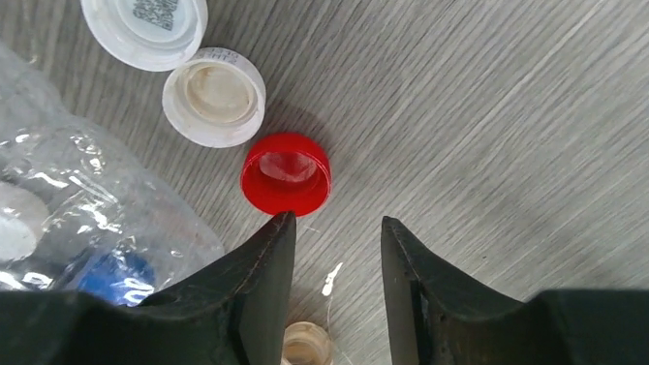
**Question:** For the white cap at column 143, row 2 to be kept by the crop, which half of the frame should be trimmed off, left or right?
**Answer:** right

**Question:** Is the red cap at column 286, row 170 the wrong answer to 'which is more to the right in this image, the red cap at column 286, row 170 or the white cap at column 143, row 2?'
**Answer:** no

